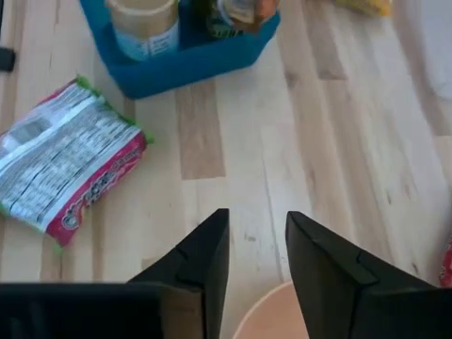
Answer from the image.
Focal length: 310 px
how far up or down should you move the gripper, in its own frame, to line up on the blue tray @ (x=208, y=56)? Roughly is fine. 55 mm up
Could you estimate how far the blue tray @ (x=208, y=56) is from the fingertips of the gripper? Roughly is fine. 245 mm
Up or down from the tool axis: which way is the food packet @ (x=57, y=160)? down
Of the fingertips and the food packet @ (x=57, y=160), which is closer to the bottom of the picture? the fingertips
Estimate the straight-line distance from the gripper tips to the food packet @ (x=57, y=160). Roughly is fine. 216 mm
